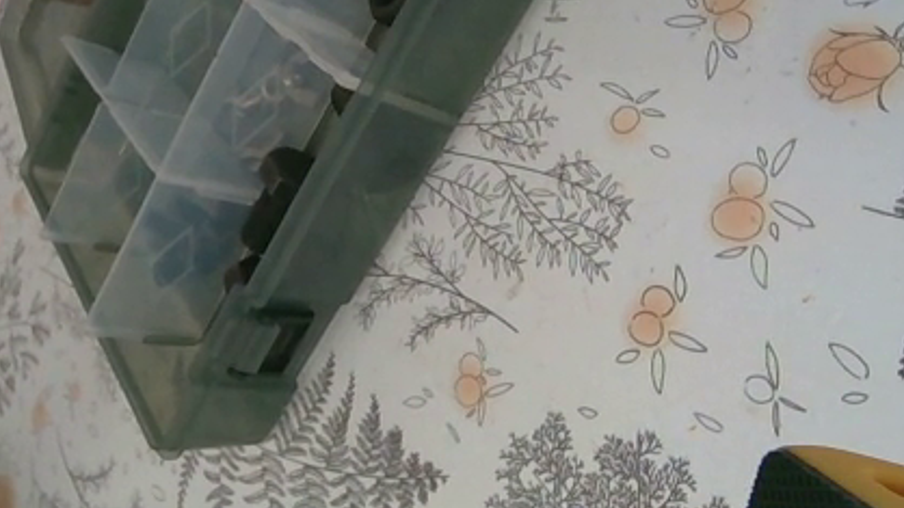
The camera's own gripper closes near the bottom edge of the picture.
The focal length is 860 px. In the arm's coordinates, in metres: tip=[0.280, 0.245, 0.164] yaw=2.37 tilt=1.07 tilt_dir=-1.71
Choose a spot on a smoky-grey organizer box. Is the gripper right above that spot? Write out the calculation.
Smoky-grey organizer box: at (260, 18)
Where the gripper would land: (824, 471)
Offset right in the image ≈ -0.134 m
Offset up in the image ≈ 0.149 m
Image right, in the arm's axes = (cos(yaw), sin(yaw)) = (cos(2.37), sin(2.37)) = (-0.717, 0.697)
Image up, in the arm's axes = (-sin(yaw), cos(yaw)) = (-0.697, -0.717)
Move = offset right · image right + offset up · image up = -0.134 · (-0.717, 0.697) + 0.149 · (-0.697, -0.717) = (-0.008, -0.200) m
Target = tip + move = (0.280, 0.245) + (-0.008, -0.200) = (0.272, 0.045) m
Length of the move = √((-0.008)² + (-0.200)²) = 0.200 m
Lined up (within 0.02 m)? 0.200 ≥ 0.02, so no
